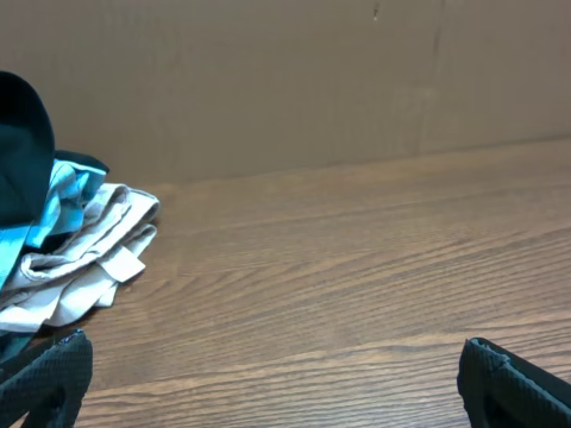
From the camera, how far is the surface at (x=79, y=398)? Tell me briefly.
9.0 centimeters.
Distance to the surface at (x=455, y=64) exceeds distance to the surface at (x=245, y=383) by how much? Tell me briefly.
Estimated 30.9 centimeters.
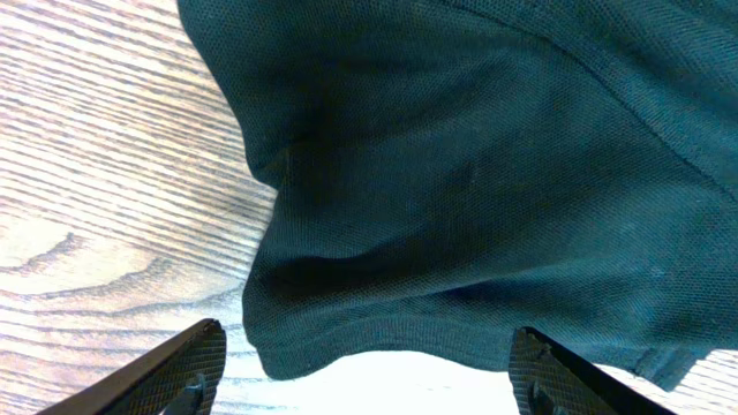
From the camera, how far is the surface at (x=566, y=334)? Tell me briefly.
13.0 centimeters.
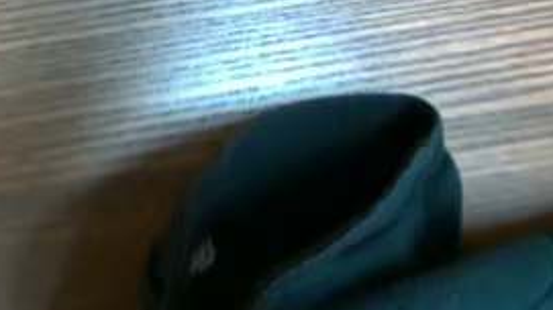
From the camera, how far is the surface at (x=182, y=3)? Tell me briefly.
20.4 centimeters.
